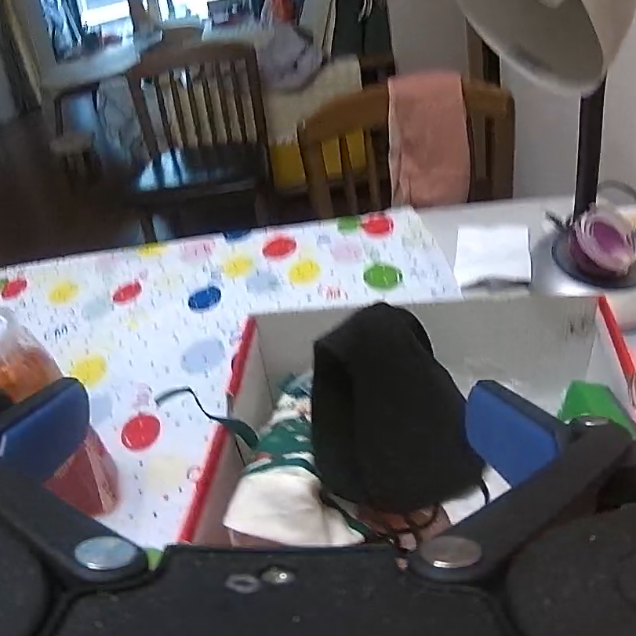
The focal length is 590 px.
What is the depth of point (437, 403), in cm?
30.1
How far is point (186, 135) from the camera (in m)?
1.998
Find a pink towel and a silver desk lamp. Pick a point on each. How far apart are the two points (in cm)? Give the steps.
Pink towel: pixel (430, 154), depth: about 112.7 cm
Silver desk lamp: pixel (556, 23), depth: about 35.3 cm
Gap in the image plane: about 10.5 cm
Depth gap = 112.7 - 35.3 = 77.4 cm
Total distance = sqrt(gap in the image plane^2 + depth gap^2) = sqrt(10.5^2 + 77.4^2) = 78.1 cm
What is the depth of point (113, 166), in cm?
314.0
